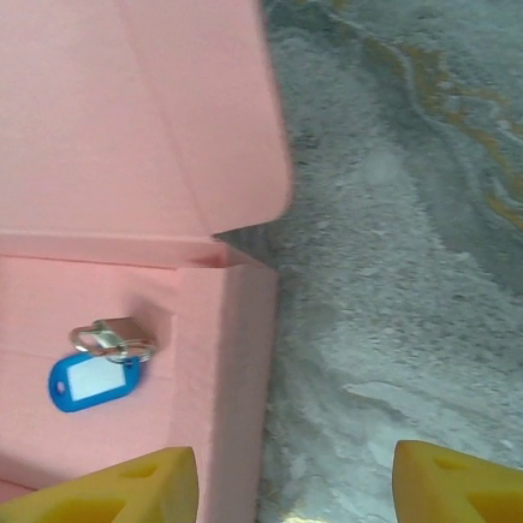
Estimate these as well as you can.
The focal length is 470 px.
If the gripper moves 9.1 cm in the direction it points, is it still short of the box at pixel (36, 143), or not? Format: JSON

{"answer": false}

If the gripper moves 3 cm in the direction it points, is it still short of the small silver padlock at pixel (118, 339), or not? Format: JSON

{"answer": true}

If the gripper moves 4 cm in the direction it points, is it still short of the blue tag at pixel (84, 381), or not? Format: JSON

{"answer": true}

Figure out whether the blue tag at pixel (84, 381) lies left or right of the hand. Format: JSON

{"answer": "left"}

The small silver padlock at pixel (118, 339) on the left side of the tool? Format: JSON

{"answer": true}

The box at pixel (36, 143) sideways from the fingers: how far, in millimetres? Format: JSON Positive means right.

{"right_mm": -73}

